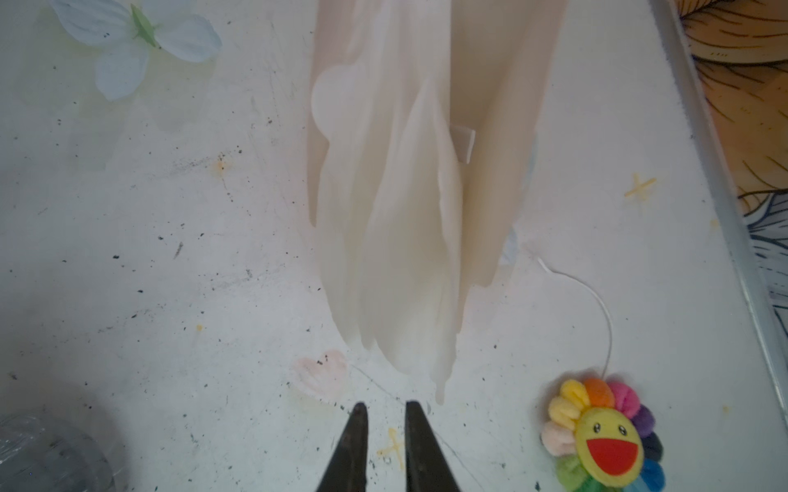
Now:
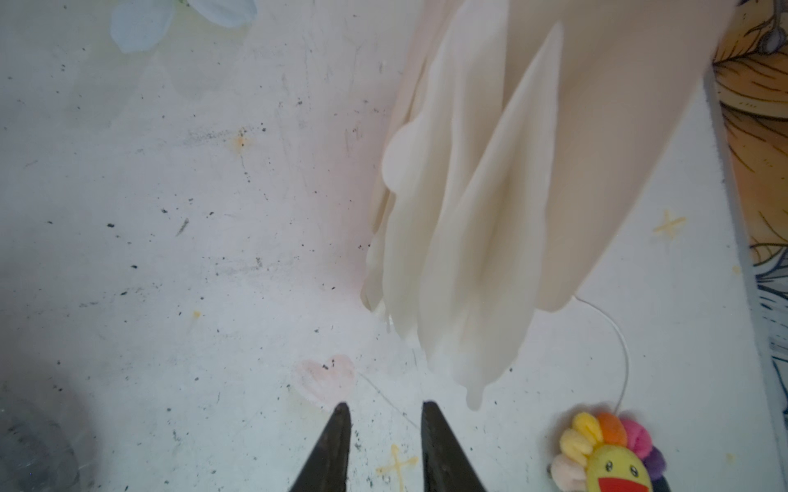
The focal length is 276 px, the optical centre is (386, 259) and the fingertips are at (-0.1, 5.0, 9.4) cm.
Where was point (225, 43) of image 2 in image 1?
[197, 77]
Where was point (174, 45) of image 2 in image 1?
[152, 86]
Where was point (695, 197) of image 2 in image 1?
[664, 157]
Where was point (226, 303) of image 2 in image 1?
[224, 314]
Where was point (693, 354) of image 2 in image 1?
[677, 312]
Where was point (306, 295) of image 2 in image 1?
[295, 298]
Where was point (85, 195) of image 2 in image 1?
[91, 233]
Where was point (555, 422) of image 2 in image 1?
[543, 392]
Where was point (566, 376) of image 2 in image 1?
[551, 347]
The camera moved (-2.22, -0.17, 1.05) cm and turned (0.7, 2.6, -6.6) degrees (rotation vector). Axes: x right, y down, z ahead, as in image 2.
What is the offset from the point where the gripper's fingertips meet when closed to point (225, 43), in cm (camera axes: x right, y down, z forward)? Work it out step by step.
In image 1: (197, 77)
Lens distortion: small, but non-square pixels can throw off triangulation
Depth ~ 17.3 cm
Right of the camera ~ -10.1 cm
Down from the camera ~ -12.7 cm
Offset = (right, down, depth) - fingertips = (-10.1, -12.7, 17.3) - (-0.1, 5.0, 9.4) = (-10.0, -17.7, 7.9) cm
If I closed now, would that point be between the fingertips? no
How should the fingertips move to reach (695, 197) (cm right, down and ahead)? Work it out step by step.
In image 1: (664, 157)
Lens distortion: small
With the camera's turn undone = (664, 157) rotated by (-0.7, -2.6, 6.6) degrees = (648, 195)
Shift in x = 648 - 695 = -47 px
Pixels from centre = 648 - 386 = 262 px
Depth = (focal length * move right - pixels from centre * move ahead) / shift = (276 * (-2.22) - 262 * 1.05) / (-47) = (-612.72 - 275.1) / (-47) = -887.82 / (-47) = 18.9 cm
Right of the camera ~ 21.2 cm
Down from the camera ~ -4.1 cm
Offset = (right, down, depth) - fingertips = (21.2, -4.1, 18.9) - (-0.1, 5.0, 9.4) = (21.3, -9.1, 9.5) cm
If I closed now, would that point be between the fingertips? no
